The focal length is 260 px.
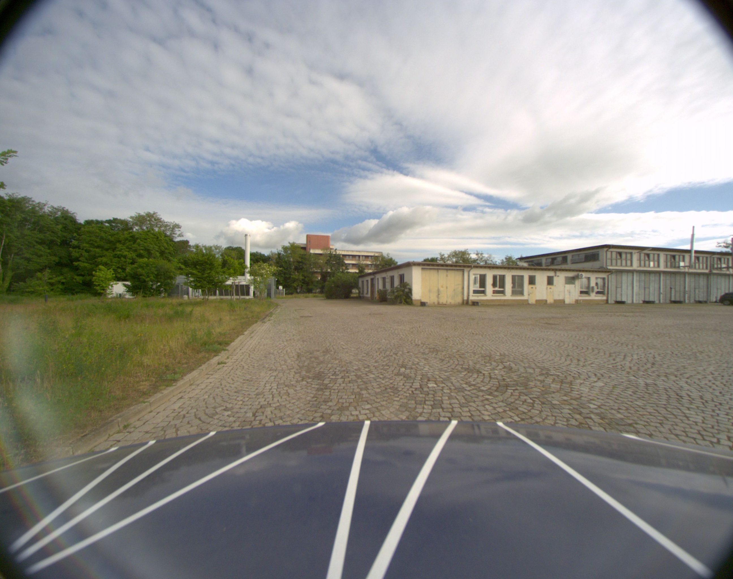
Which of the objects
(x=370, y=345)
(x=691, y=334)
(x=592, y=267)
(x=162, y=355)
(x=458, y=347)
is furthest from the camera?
(x=592, y=267)

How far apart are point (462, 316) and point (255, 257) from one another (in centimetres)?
6445

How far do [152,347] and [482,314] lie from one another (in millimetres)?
17196

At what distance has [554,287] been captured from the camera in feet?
97.0

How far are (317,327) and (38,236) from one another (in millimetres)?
68170

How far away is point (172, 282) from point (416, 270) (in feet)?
99.7

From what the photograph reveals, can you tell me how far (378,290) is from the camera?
36.6m

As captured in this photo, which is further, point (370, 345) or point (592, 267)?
point (592, 267)

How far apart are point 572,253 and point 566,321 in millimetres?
29889

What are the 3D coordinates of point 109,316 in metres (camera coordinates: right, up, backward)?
(-12.47, -1.16, -12.41)

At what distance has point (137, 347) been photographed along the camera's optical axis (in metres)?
5.68

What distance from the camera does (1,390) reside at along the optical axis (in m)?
3.85

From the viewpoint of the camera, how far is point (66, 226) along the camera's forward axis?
5475 cm

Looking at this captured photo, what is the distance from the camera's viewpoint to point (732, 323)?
13083mm

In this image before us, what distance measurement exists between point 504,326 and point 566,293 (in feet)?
83.4

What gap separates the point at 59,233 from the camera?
53845 millimetres

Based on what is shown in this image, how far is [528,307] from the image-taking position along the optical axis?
25139 millimetres

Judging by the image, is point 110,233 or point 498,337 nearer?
point 498,337

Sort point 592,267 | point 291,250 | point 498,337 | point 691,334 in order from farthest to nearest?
point 291,250 → point 592,267 → point 691,334 → point 498,337

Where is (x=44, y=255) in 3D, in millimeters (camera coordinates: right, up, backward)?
(-65860, 7404, -52419)

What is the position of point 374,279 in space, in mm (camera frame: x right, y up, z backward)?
(996, 1940, -38256)

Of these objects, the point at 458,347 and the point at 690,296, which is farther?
the point at 690,296

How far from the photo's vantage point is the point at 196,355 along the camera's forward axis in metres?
6.21
